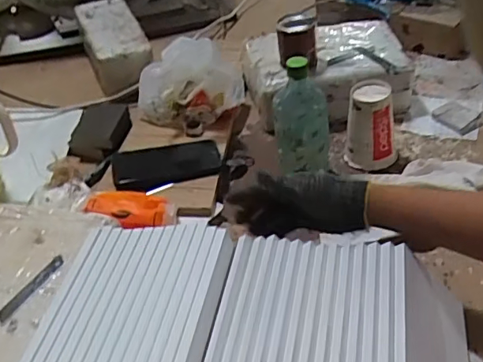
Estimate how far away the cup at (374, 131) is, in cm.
83.4
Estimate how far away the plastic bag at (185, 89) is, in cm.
91.8
